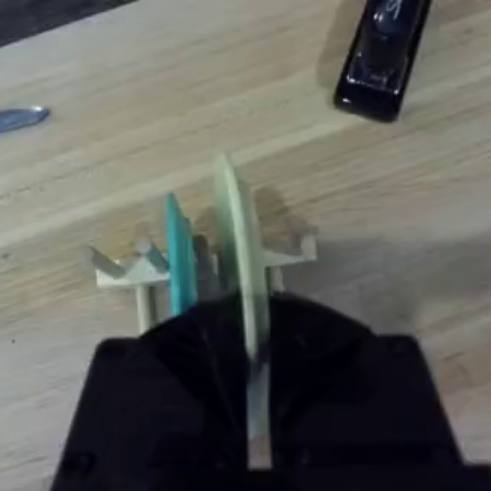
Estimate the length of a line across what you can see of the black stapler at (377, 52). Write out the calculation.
True size ≈ 4.1 cm
Opposite edges: (351, 45), (413, 64)
Size in the image = √((413 - 351)² + (64 - 45)²) = 65 px
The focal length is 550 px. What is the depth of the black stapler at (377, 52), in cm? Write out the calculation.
Depth = focal length × true size / size in the image = 550 × 4.1 / 65 = 34.7 cm
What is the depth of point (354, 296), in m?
0.323
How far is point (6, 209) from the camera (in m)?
0.340
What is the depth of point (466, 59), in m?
0.353
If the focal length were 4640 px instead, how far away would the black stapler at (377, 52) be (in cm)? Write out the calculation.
Depth = focal length × true size / size in the image = 4640 × 4.1 / 65 = 292.7 cm
